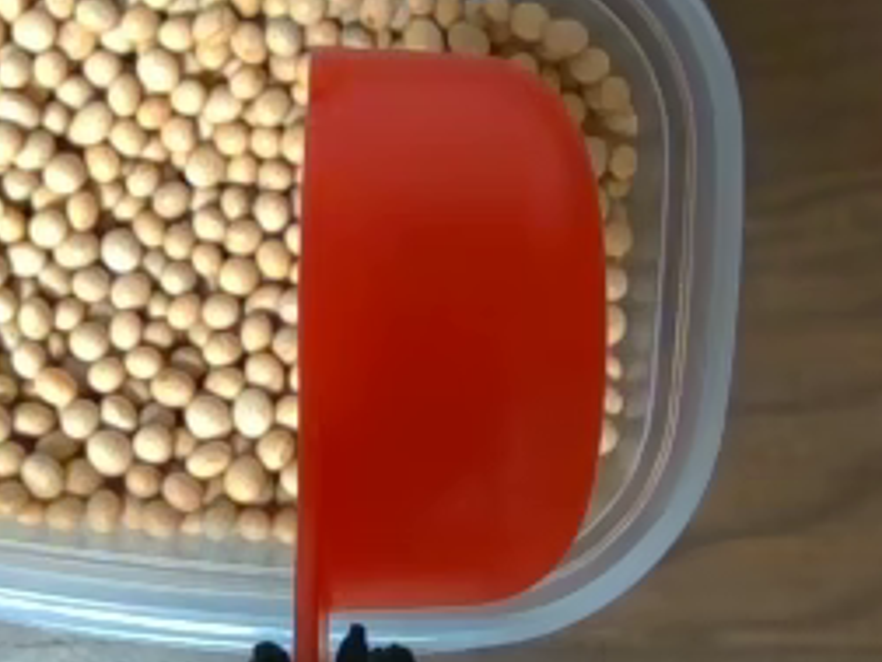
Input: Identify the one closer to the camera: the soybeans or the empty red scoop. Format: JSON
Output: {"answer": "empty red scoop"}
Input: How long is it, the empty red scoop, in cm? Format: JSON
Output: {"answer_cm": 5.3}
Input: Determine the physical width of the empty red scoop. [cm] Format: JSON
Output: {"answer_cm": 2.8}
